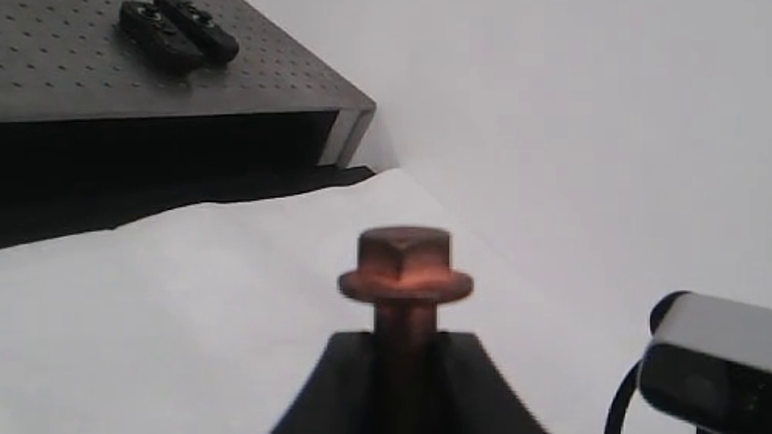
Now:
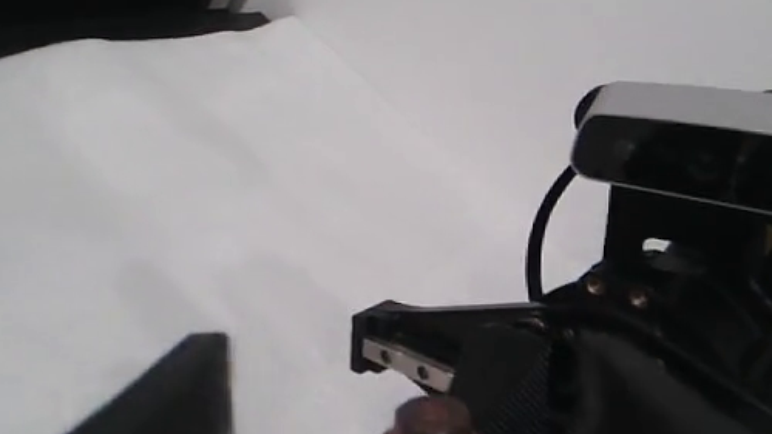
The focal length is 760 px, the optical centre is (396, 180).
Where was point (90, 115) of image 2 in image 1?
[194, 276]
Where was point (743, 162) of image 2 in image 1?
moved
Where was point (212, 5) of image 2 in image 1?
[321, 162]
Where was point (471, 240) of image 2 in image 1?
[585, 397]
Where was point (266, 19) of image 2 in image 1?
[371, 172]
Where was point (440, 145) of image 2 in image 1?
[549, 293]
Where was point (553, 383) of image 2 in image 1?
moved
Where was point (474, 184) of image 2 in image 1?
[587, 334]
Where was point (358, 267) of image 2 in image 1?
hidden
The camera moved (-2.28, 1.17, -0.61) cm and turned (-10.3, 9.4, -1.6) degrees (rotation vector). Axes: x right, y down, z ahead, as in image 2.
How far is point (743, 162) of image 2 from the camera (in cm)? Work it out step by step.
In image 1: it moved, so can't triangulate
Estimated depth ~ 19.0 cm
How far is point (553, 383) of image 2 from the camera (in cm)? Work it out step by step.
In image 1: it moved, so can't triangulate
Estimated depth ~ 19.5 cm
